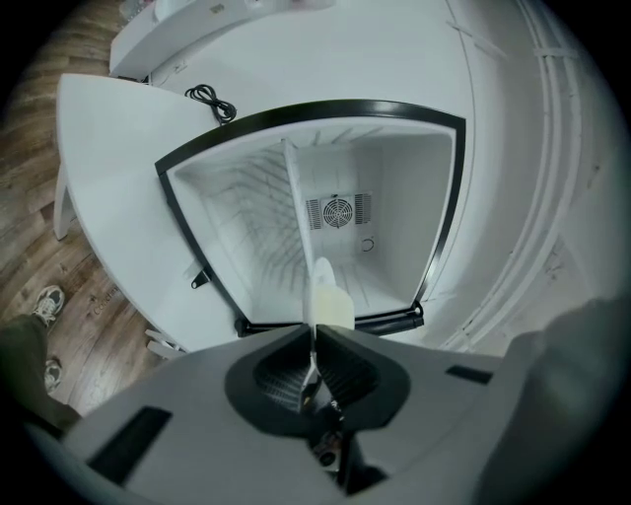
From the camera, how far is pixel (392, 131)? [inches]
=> Approximately 6.4 inches.
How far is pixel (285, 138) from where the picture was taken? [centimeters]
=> Pixel (285, 138) sits about 16.5 centimeters away.
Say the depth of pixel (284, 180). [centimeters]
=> Somewhere near 35.2 centimeters.
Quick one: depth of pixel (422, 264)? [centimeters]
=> Looks like 26.5 centimeters.
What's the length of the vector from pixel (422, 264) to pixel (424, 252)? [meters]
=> Roughly 0.029 meters.
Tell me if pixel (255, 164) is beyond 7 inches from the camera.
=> Yep
